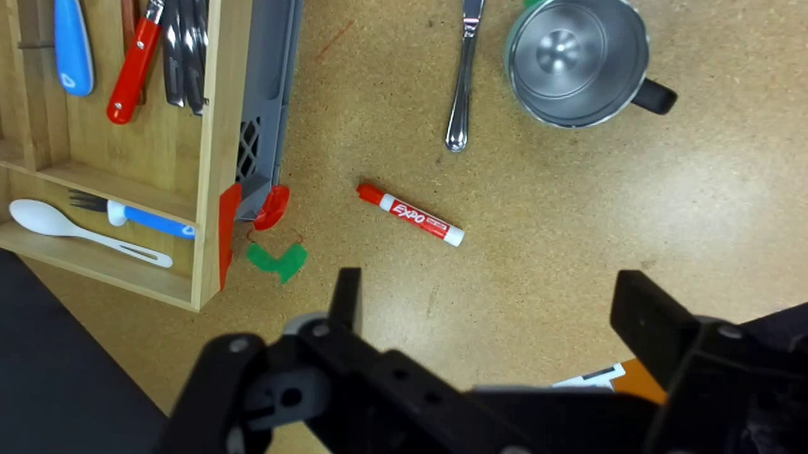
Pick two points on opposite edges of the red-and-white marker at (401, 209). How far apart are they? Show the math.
True span ≈ 12.6 cm
Endpoints: (356, 187), (462, 240)
Span in the image = √((462 − 356)² + (240 − 187)²) = 119 px
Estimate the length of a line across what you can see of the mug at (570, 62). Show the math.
True span ≈ 10.9 cm
Endpoints: (508, 73), (649, 49)
Span in the image = √((649 − 508)² + (73 − 49)²) = 143 px
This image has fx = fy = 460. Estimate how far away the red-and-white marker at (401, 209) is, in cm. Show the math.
Distance = focal length × true span ÷ span in the image = 460 × 12.6 ÷ 119 = 48.7 cm
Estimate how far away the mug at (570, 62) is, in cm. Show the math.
Distance = focal length × true span ÷ span in the image = 460 × 10.9 ÷ 143 = 35.1 cm
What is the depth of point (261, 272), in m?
0.590
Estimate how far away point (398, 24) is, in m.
0.427
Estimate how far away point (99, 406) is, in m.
0.679
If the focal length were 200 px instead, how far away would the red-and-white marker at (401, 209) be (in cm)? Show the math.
Distance = focal length × true span ÷ span in the image = 200 × 12.6 ÷ 119 = 21.2 cm
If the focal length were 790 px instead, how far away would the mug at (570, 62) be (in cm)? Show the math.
Distance = focal length × true span ÷ span in the image = 790 × 10.9 ÷ 143 = 60.2 cm
